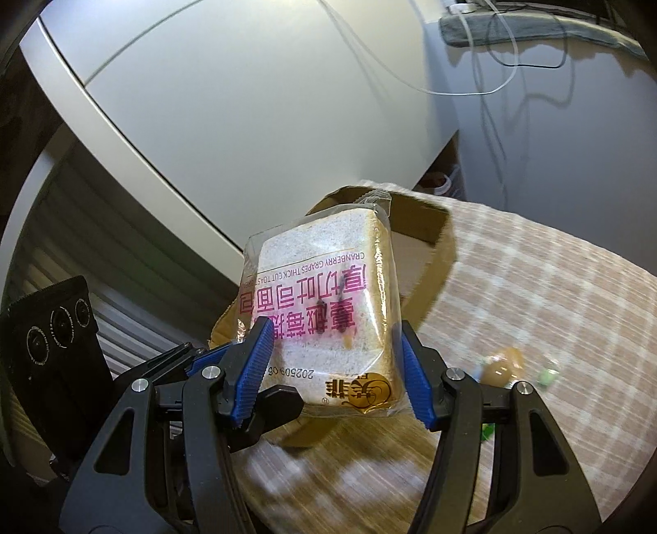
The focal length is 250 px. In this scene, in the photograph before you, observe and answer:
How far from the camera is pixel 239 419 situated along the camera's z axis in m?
0.064

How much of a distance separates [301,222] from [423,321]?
0.155 meters

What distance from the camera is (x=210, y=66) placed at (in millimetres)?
217

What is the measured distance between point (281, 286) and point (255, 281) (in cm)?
2.3

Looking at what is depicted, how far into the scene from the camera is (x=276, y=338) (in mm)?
124

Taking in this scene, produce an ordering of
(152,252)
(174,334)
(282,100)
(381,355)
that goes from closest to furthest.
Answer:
1. (381,355)
2. (282,100)
3. (152,252)
4. (174,334)

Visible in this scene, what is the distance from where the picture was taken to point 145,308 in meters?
0.384

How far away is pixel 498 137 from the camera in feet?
1.657

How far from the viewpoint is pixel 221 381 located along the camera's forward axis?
0.236 feet

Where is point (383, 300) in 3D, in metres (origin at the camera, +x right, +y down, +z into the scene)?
(0.024, 0.018, 0.107)

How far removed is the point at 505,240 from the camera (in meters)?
0.224

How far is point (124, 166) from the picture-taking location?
0.196 meters

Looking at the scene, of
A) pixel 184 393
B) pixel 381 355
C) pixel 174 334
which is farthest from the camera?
pixel 174 334

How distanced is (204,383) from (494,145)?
2.520ft

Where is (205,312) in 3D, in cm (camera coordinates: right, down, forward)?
(-25.3, 11.0, 46.7)

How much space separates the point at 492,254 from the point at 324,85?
0.329 m

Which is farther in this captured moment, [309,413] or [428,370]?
[309,413]

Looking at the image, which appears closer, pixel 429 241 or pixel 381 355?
pixel 381 355

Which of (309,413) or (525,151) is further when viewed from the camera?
(525,151)

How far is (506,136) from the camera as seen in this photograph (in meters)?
0.483

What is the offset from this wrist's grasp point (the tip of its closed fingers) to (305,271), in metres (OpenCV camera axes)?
(-0.014, -0.030, 0.004)

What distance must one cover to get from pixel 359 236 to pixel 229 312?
219 mm

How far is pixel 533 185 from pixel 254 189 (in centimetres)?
71.3

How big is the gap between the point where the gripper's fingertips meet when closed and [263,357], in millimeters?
42

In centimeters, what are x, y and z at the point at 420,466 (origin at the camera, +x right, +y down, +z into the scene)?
(7.4, 16.9, 14.5)

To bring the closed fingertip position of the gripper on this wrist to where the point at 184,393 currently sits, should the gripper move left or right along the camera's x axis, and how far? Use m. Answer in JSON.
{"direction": "left", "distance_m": 0.047}

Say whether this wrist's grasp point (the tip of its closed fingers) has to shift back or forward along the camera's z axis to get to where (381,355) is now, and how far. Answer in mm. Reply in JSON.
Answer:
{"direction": "back", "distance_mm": 34}
